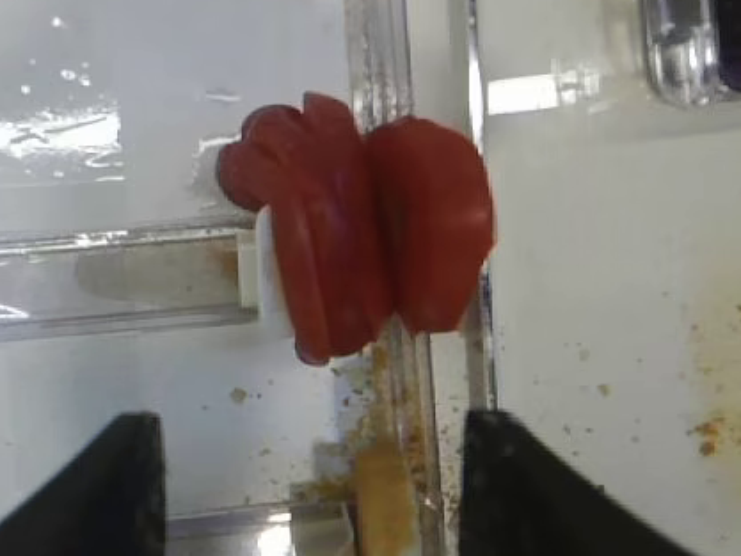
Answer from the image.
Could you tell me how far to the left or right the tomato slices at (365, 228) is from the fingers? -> right: 0.7 inches
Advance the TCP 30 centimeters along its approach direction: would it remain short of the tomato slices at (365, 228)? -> no
